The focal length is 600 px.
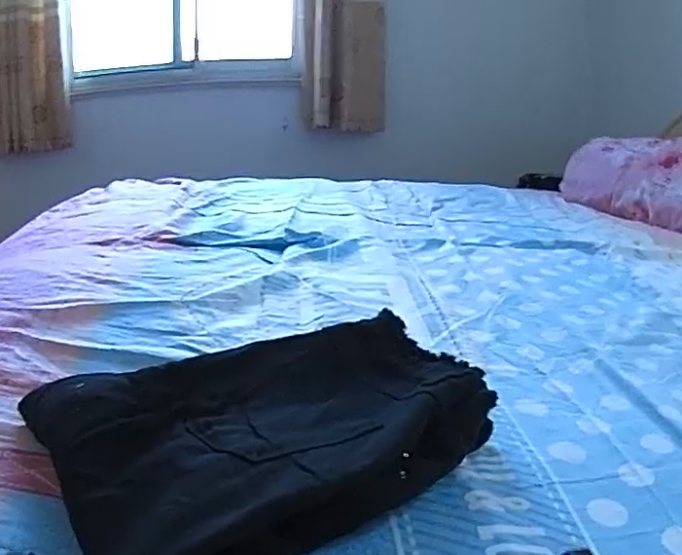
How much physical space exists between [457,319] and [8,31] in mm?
2230

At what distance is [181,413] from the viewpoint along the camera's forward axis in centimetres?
37.9

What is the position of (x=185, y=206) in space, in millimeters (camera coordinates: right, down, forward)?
(-317, -152, 1198)

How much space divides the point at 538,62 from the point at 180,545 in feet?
8.652

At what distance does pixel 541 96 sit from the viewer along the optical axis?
2.493 meters

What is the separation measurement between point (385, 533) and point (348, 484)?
48 millimetres

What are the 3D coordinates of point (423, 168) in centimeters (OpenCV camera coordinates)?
(35.4, -47.0, 251.4)

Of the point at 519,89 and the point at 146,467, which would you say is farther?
the point at 519,89

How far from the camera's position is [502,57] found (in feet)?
7.969

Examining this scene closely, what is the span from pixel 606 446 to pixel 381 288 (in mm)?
386

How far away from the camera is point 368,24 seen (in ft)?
7.373

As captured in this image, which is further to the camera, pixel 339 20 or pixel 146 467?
pixel 339 20

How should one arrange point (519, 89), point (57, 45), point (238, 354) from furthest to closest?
point (519, 89) > point (57, 45) > point (238, 354)

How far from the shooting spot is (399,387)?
434 millimetres

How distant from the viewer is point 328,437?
1.189 ft

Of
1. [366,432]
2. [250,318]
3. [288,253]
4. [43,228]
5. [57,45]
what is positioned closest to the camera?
[366,432]

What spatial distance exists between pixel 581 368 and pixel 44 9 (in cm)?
237.0

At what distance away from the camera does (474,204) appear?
4.581ft

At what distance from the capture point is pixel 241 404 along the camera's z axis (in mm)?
404

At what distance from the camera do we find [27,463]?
364 millimetres

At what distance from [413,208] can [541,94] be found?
5.130 ft

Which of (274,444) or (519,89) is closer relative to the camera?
(274,444)

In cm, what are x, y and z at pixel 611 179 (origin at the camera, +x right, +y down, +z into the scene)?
(72.4, -28.5, 147.6)
